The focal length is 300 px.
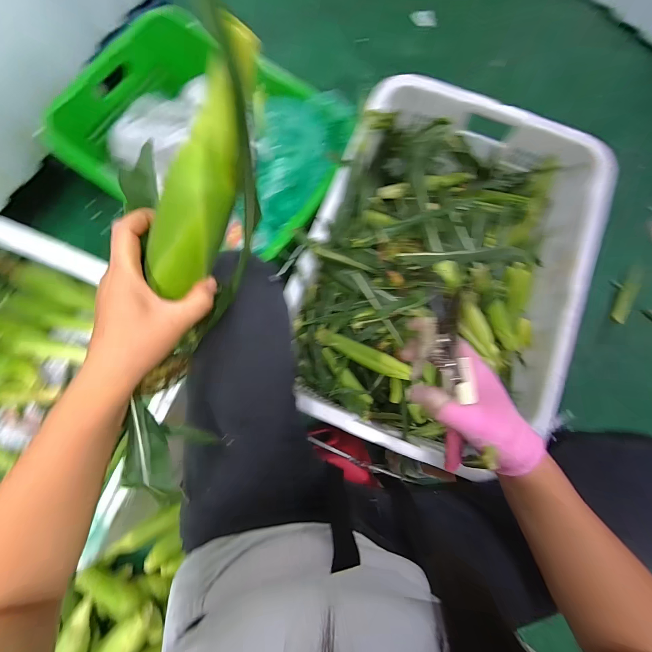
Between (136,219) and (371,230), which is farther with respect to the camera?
(371,230)

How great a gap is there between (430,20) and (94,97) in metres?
1.130

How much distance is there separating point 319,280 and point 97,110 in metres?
0.697

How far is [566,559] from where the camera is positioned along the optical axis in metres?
0.282

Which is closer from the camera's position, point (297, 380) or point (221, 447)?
point (221, 447)

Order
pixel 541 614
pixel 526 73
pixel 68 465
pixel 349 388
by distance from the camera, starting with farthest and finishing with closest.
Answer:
pixel 526 73
pixel 349 388
pixel 541 614
pixel 68 465

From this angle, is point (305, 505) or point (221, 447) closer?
point (221, 447)

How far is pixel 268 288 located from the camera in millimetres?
407

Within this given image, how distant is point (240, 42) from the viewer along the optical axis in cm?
19.4

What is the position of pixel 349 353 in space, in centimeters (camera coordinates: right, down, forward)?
(4.3, 5.0, 55.7)

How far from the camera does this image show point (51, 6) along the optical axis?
0.719 meters

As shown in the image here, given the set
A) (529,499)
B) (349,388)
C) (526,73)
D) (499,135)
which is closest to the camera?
(529,499)

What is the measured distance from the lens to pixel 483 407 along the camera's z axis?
271mm

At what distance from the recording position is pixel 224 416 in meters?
0.377

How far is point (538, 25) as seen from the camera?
129.1cm

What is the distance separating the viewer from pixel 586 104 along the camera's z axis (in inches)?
49.93

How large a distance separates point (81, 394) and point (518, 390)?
24.92 inches

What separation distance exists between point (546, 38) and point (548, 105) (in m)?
0.256

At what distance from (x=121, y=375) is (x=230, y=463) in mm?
186

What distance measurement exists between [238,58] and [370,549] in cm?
45.7

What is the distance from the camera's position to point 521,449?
0.268m

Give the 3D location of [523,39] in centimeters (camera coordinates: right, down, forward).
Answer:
(88.7, -128.4, 134.9)

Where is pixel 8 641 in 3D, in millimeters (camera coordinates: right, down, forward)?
(-233, 232, 221)
